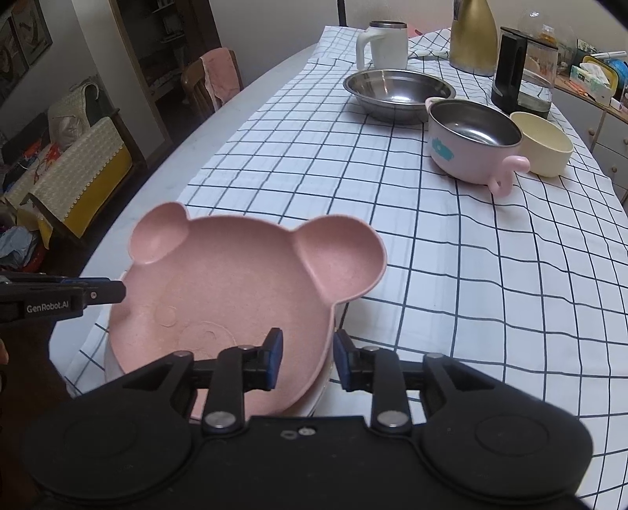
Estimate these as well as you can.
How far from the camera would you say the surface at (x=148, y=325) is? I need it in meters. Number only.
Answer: 0.200
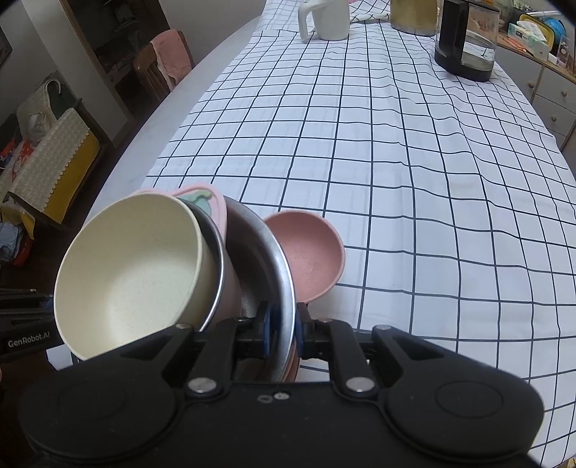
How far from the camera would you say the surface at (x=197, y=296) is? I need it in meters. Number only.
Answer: 0.113
